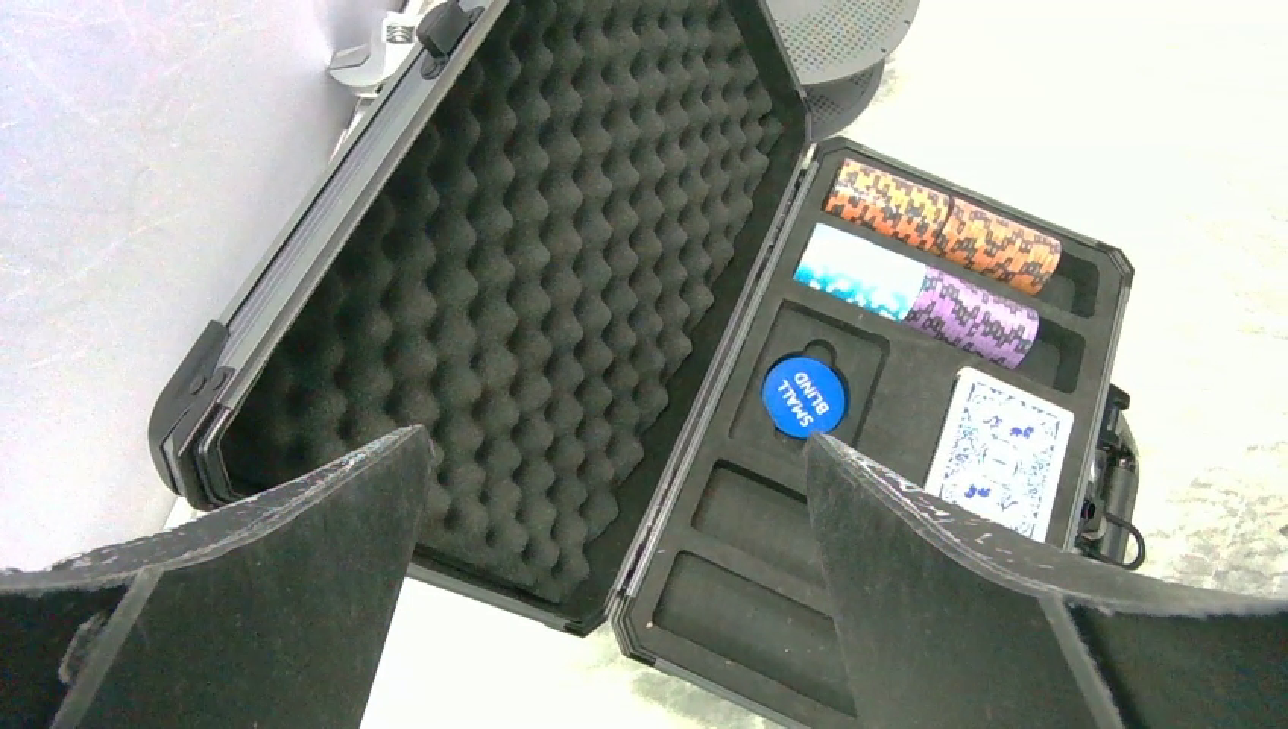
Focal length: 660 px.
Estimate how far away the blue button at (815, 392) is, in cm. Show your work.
Physical span ~ 4.8 cm
Endpoints: (765, 407), (843, 385)
Span in the image = sqrt((843 - 765)**2 + (407 - 385)**2) = 81 px
Depth = focal length * physical span / span in the image = 660 * 4.8 / 81 = 39.1 cm
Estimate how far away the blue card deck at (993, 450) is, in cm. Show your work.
Physical span ~ 6.7 cm
Endpoints: (940, 435), (1060, 470)
Span in the image = sqrt((1060 - 940)**2 + (470 - 435)**2) = 125 px
Depth = focal length * physical span / span in the image = 660 * 6.7 / 125 = 35.4 cm
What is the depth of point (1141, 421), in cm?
42.5
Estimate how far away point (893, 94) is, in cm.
49.4
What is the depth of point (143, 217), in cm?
34.6
